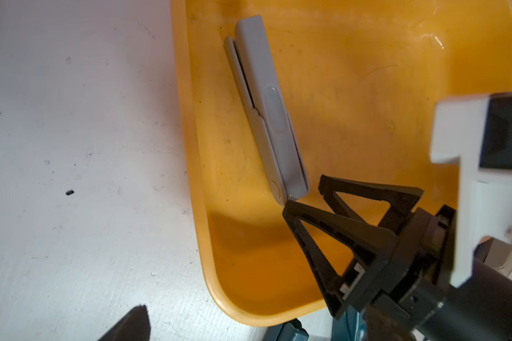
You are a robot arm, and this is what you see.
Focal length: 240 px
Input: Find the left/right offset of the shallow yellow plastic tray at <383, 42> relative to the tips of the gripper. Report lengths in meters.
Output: It's 0.15 m to the right.
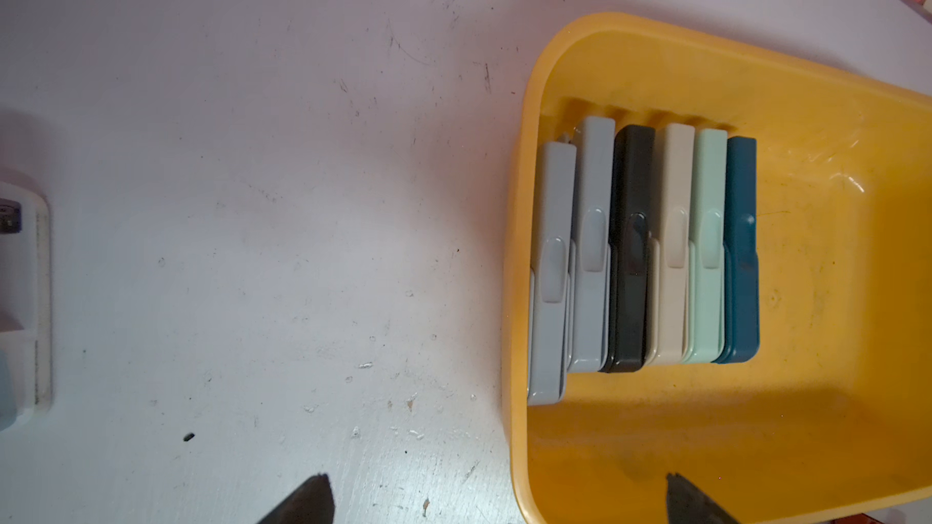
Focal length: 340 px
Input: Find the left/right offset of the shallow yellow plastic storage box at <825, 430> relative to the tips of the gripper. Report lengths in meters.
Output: It's 0.28 m to the right.
